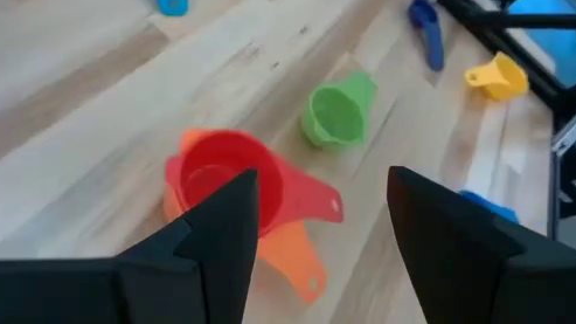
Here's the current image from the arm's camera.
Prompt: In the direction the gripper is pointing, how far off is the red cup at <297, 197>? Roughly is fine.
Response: about 6 inches

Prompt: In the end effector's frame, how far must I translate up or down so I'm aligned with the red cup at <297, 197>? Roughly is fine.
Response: 4 inches down

